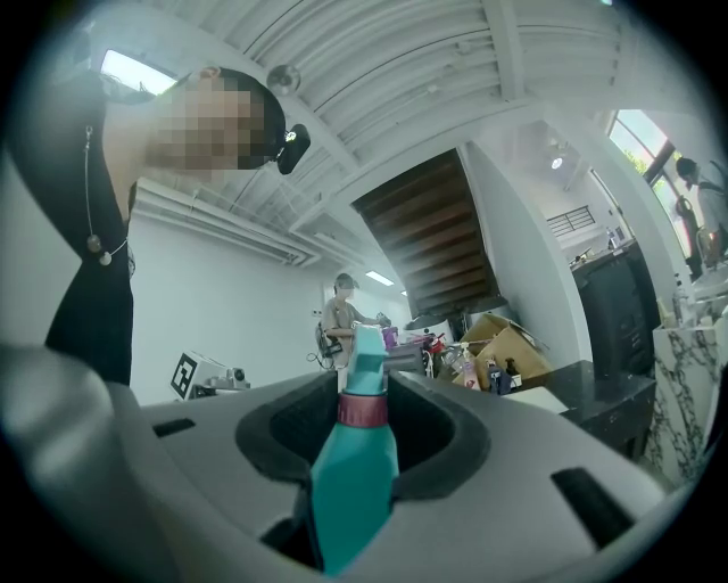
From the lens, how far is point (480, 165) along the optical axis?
3.947 ft

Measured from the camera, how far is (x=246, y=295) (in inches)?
72.21

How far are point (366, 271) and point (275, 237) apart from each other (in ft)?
5.927

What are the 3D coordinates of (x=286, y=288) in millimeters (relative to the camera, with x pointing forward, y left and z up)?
(2321, 1106, 7)

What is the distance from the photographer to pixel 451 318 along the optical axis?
8.278ft

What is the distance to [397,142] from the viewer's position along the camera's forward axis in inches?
48.69

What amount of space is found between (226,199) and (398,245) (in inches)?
84.68

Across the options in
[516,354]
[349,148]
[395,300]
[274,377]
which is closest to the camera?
[516,354]

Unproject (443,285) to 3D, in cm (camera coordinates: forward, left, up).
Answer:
(249.6, -121.7, 6.0)

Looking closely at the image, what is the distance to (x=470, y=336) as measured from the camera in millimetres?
1154

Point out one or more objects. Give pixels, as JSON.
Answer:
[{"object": "spray bottle", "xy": [355, 468]}]

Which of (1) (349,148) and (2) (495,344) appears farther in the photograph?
(1) (349,148)

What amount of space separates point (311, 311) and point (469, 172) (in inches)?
107.58

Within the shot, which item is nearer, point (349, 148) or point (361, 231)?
point (349, 148)

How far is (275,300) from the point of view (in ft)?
7.023

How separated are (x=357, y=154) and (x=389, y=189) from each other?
1.642 feet

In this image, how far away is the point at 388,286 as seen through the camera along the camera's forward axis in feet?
15.252

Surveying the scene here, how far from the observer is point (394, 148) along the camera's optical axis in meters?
1.186
